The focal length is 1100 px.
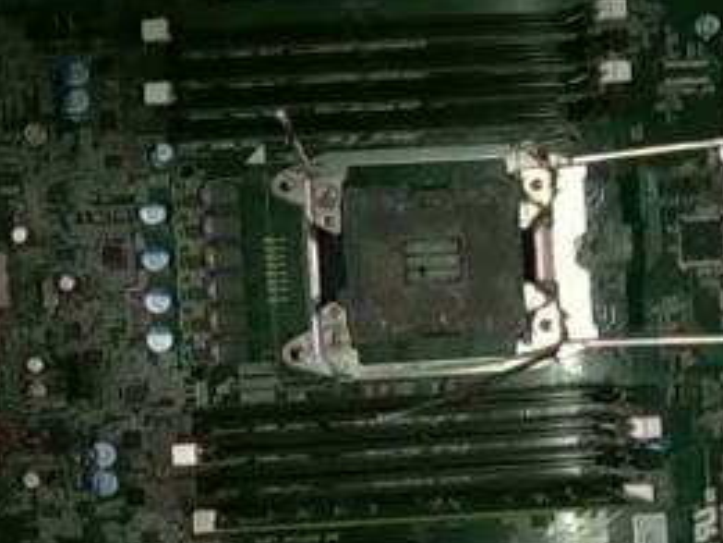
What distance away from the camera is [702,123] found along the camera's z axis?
0.396 metres

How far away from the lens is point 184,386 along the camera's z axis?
356 millimetres

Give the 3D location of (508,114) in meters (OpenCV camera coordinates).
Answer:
(0.047, -0.052, 0.380)

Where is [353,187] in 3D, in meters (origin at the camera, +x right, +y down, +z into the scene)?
(-0.004, -0.028, 0.369)

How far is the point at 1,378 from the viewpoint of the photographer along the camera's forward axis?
1.118 ft

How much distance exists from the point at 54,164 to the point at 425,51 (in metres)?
0.128

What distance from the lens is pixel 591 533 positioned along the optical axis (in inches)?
15.07

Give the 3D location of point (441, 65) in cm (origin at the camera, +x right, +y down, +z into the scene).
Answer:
(2.5, -6.8, 37.6)

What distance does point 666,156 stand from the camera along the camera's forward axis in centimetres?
39.3

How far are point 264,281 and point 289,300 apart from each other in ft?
0.034

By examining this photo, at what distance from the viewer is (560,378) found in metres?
0.381

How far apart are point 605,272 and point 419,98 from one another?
0.085 m

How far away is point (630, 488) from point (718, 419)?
0.046 meters

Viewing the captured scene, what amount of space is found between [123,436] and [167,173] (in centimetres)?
8.7

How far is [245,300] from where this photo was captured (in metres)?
0.357

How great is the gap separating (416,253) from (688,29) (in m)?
0.121

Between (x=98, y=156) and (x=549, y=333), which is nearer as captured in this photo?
(x=98, y=156)

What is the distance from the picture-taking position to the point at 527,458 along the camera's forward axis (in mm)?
375

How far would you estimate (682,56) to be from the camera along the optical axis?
39.6 centimetres
